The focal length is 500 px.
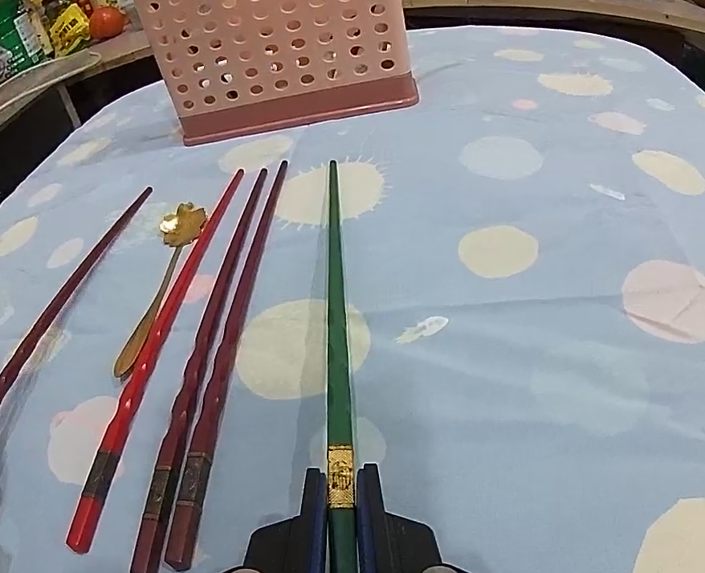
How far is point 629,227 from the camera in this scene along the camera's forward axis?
0.208 metres

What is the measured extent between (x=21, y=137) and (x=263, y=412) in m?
0.726

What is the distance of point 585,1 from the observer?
0.530 meters

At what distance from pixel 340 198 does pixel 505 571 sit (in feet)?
0.649

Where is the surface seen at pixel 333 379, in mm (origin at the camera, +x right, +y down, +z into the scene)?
(-6, 28, 148)

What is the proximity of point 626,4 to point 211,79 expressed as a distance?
0.575 meters

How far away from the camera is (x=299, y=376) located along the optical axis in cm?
17.8

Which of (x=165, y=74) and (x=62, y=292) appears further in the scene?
(x=165, y=74)

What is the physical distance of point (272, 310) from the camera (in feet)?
0.681

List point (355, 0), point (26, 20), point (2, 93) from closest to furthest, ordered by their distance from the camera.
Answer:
point (355, 0)
point (2, 93)
point (26, 20)

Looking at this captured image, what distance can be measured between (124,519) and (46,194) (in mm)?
345

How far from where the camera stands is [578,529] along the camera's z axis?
0.118m

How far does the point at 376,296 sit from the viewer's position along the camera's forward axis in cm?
20.2

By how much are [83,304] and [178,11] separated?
0.214 meters

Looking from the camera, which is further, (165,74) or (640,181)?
(165,74)

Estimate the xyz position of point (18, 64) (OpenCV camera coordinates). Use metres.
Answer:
(-0.619, -0.449, 0.720)

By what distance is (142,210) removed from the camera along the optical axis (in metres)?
0.304

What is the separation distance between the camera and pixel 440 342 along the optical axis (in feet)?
0.585

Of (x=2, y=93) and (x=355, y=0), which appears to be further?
(x=2, y=93)

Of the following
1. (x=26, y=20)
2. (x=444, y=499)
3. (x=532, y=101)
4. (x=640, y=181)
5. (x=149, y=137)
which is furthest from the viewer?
(x=26, y=20)

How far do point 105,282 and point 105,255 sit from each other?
0.099ft

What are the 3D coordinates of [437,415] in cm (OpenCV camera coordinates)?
(2.8, 4.1, 15.6)

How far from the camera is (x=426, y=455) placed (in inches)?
5.76
